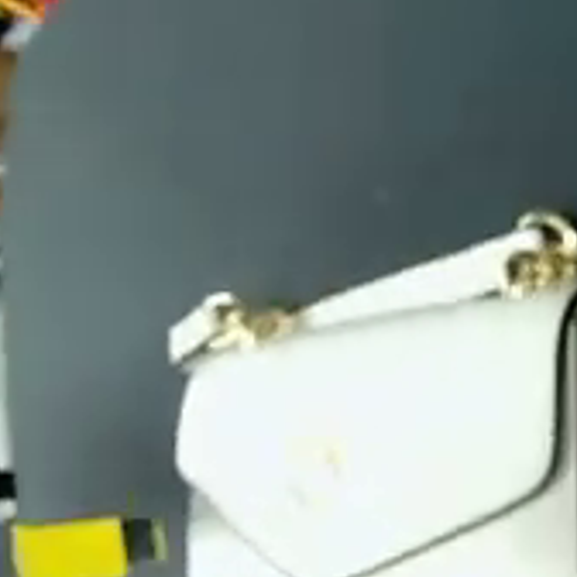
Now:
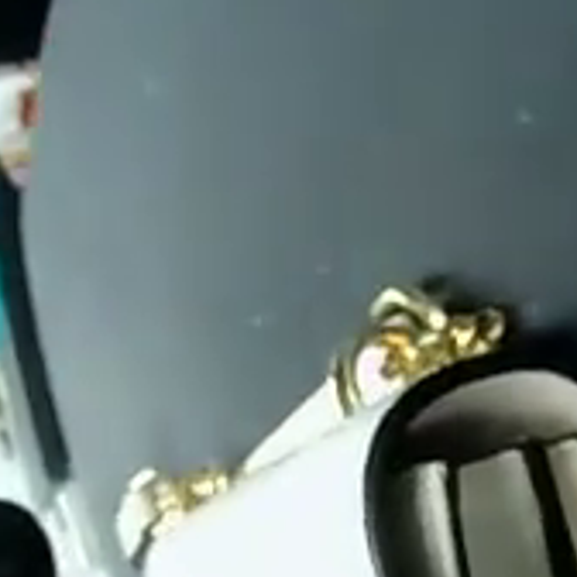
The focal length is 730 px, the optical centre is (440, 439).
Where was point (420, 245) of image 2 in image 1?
[558, 198]
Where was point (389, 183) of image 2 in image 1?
[548, 157]
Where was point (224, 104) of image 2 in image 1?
[403, 49]
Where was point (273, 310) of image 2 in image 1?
[397, 201]
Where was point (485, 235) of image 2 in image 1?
out of view
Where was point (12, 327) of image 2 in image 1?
out of view
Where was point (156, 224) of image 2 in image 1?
[268, 104]
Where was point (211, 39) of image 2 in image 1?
out of view
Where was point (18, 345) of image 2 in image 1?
out of view
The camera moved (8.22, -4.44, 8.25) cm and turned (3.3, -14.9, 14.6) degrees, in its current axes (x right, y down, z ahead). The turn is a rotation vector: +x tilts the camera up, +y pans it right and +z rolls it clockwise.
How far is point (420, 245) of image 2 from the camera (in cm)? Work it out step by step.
Match in image 1: (558, 198)
Lens distortion: too large to triangulate
Estimated depth ~ 14.0 cm
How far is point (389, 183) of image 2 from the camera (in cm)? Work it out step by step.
Match in image 1: (548, 157)
Lens distortion: too large to triangulate
Estimated depth ~ 14.2 cm
